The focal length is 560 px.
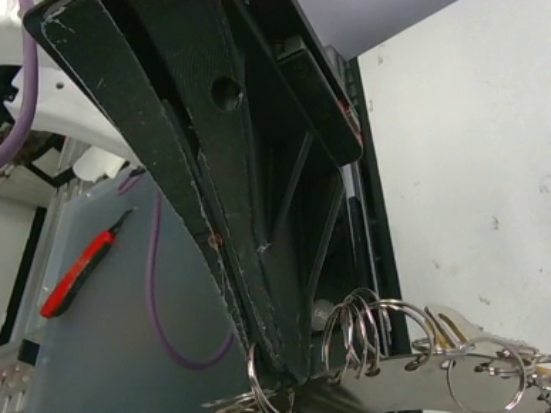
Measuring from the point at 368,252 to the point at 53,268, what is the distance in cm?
53.3

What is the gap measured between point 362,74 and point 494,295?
0.327 metres

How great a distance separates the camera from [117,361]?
2.141 ft

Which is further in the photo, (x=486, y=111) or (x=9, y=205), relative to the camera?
(x=9, y=205)

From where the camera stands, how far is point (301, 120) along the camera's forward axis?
0.579 feet

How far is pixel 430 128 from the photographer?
1.800ft

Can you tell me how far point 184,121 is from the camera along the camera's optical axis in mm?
152

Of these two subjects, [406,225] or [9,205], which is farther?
[9,205]

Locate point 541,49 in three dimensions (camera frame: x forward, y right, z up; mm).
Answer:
(507, 248, 146)

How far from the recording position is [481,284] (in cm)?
43.9

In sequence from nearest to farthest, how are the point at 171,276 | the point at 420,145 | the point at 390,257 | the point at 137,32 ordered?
the point at 137,32
the point at 390,257
the point at 420,145
the point at 171,276

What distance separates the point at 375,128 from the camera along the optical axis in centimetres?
59.9

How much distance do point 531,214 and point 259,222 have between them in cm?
35.9

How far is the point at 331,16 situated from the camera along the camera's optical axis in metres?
0.692

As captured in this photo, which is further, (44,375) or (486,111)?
(44,375)

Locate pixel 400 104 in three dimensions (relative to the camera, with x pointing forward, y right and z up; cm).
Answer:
(59.1, 13.4, 10.9)

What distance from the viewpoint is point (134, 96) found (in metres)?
0.150

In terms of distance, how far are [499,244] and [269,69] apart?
34.1 cm

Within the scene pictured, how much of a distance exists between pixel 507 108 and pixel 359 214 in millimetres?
166

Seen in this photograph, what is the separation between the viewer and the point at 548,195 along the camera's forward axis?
437mm

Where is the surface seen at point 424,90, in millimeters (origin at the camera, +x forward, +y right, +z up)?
(578, 157, 122)

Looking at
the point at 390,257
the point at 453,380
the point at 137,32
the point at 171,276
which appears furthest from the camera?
the point at 171,276

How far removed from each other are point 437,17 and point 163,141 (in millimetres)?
551
